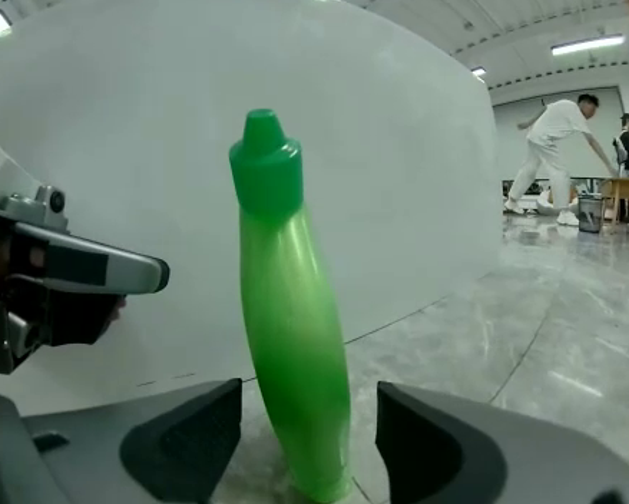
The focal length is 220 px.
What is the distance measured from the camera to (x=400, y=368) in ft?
0.795

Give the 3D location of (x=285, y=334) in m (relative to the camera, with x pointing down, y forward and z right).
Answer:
(0.031, 0.077, -0.011)

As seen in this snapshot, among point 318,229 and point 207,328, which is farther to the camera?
point 318,229

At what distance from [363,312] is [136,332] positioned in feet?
1.010

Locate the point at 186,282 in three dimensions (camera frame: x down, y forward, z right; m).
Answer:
(0.031, 0.212, -0.138)

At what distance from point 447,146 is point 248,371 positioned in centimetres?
53.4

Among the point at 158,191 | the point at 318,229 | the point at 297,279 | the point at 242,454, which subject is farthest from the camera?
the point at 318,229

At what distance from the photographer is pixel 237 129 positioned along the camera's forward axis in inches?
8.70

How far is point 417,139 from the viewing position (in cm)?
34.6

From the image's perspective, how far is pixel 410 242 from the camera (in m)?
0.361

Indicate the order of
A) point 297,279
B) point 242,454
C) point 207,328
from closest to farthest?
1. point 297,279
2. point 242,454
3. point 207,328

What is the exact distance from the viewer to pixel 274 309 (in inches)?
3.28

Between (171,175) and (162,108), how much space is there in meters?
0.077

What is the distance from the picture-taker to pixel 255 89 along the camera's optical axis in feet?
0.733

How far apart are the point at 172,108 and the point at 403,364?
1.337 feet

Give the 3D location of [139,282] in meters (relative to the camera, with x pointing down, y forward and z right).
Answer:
(0.017, 0.114, -0.112)

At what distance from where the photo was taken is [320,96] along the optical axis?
0.260m

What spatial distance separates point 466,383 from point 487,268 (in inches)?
18.61

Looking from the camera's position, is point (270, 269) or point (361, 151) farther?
point (361, 151)

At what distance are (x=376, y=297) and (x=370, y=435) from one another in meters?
0.209

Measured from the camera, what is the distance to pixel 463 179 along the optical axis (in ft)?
1.389

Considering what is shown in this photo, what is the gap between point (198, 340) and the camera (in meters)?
0.220

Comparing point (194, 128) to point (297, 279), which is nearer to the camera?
point (297, 279)
